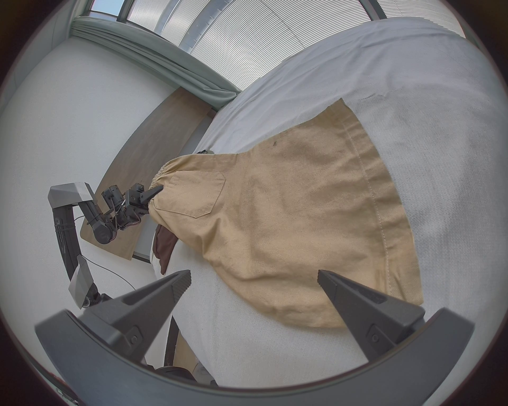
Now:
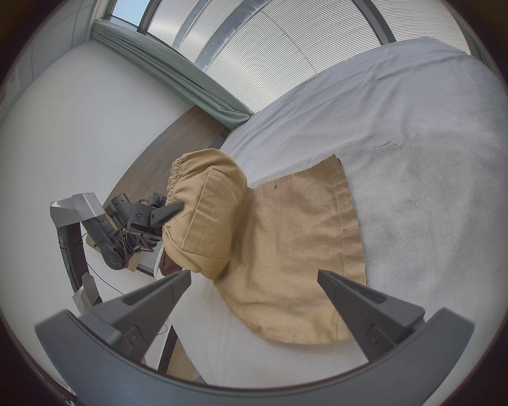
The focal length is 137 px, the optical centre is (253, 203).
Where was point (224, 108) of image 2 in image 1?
[210, 87]
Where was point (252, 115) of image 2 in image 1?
[239, 92]
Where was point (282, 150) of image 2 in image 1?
[268, 117]
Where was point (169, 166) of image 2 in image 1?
[156, 150]
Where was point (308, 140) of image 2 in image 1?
[293, 103]
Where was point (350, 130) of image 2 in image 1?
[335, 89]
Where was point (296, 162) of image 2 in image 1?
[281, 124]
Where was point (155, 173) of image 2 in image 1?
[143, 158]
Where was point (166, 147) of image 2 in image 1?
[153, 132]
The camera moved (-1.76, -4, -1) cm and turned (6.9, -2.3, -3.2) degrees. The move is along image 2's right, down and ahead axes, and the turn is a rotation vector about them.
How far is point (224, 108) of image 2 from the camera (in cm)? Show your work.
In image 1: (210, 87)
Lens distortion: too large to triangulate
Depth by eye ≈ 109.9 cm
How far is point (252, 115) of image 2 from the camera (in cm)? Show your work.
In image 1: (239, 92)
Lens distortion: too large to triangulate
Depth by eye ≈ 114.9 cm
